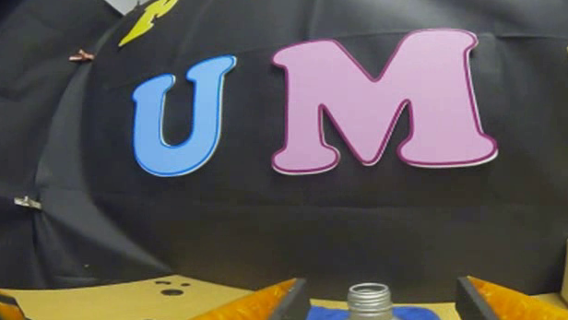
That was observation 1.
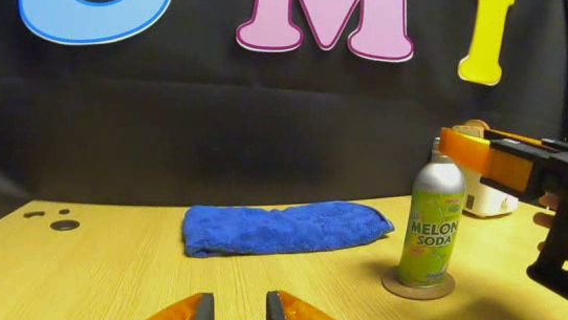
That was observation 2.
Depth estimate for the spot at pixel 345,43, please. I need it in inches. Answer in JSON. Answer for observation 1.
{"result_in": 19.1}

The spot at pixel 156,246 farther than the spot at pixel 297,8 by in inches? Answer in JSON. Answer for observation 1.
{"result_in": 3.7}

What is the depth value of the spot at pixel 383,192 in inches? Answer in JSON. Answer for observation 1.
{"result_in": 17.6}

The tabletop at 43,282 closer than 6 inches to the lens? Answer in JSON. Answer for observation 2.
{"result": false}

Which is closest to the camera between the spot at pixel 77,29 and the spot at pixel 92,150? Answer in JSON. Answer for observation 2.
{"result": "spot at pixel 77,29"}

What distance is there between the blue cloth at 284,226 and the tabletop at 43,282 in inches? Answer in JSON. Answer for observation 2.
{"result_in": 14.5}

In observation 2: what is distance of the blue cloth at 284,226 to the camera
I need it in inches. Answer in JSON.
{"result_in": 21.0}

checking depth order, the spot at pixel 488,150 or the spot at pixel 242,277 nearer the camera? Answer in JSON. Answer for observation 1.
{"result": "spot at pixel 488,150"}

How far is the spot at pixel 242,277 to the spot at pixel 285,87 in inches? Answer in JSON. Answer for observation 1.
{"result_in": 17.7}

